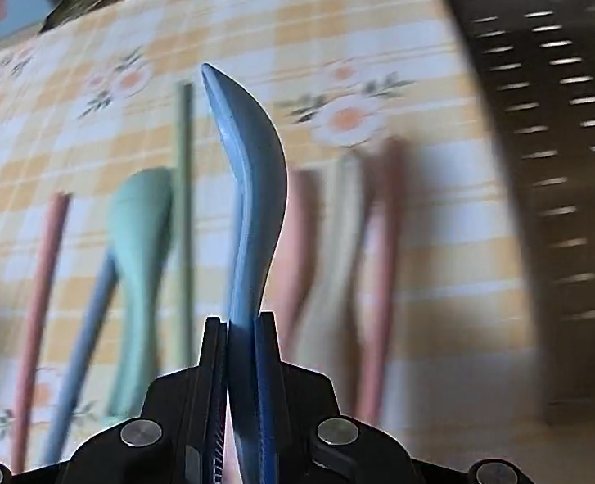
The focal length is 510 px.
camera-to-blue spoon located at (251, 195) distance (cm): 13.4
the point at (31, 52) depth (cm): 43.4
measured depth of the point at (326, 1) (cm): 32.4
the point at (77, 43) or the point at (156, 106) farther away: point at (77, 43)
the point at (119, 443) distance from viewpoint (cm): 7.1
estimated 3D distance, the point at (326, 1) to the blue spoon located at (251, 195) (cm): 24.7
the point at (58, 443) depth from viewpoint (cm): 19.8
